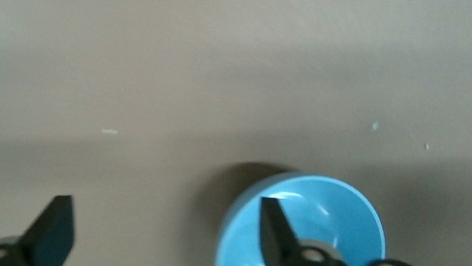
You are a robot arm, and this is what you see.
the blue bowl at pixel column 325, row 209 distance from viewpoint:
30.9 cm.
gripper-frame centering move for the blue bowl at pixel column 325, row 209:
Right: 12.2 cm / down: 5.5 cm.
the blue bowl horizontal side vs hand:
Right.
